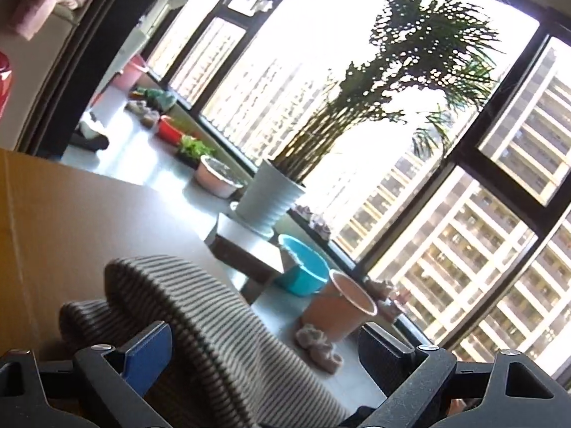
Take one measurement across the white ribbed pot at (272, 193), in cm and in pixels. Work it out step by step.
True size ~ 25.9 cm
Opposite edges: (248, 187), (284, 214)
Apparent size = sqrt((284 - 248)**2 + (214 - 187)**2) = 45 px
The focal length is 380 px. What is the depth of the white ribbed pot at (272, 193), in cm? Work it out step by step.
Depth = focal length * true size / apparent size = 380 * 25.9 / 45 = 218.7 cm
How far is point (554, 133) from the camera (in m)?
1.557
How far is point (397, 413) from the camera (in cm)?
6.8
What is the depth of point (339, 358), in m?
1.585
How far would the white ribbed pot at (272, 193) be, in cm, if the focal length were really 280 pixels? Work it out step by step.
Depth = focal length * true size / apparent size = 280 * 25.9 / 45 = 161.2 cm
